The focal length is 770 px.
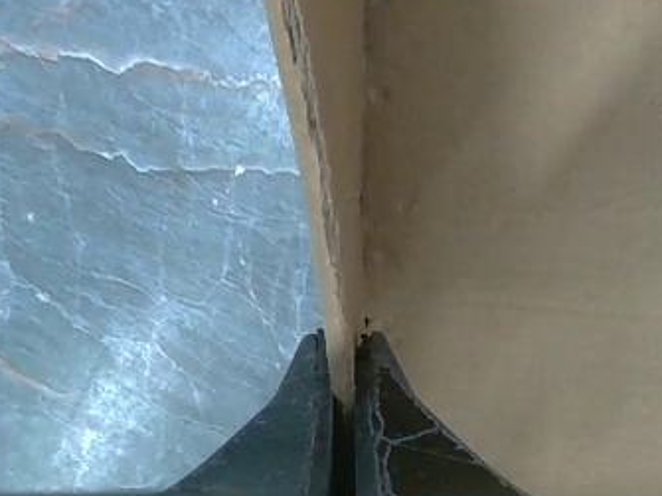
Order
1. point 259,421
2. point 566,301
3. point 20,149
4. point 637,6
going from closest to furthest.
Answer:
point 259,421 < point 637,6 < point 566,301 < point 20,149

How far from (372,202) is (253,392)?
63mm

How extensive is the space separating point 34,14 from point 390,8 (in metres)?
0.080

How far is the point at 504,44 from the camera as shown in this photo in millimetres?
138

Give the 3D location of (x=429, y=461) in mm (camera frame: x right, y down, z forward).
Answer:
(11, 24, 85)

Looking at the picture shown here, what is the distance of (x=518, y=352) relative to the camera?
159 millimetres

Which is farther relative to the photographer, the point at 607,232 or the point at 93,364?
the point at 93,364

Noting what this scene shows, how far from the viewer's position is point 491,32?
0.452 feet

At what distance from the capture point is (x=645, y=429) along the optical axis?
15.7 centimetres

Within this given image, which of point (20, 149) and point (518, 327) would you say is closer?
point (518, 327)

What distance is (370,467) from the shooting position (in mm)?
84

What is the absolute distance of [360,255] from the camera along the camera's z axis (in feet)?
0.502

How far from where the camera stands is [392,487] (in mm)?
77

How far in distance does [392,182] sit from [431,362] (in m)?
0.041

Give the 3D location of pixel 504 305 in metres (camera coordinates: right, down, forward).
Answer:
(0.036, 0.012, 0.156)

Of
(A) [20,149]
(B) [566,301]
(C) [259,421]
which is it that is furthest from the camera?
(A) [20,149]

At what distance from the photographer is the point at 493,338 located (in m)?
0.160

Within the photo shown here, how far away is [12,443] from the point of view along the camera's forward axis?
0.226 meters

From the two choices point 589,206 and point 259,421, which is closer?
point 259,421

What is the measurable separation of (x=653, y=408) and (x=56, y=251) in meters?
0.143

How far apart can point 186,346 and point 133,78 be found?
0.215 feet

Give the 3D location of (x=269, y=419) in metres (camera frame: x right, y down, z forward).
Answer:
(-0.008, 0.022, 0.100)
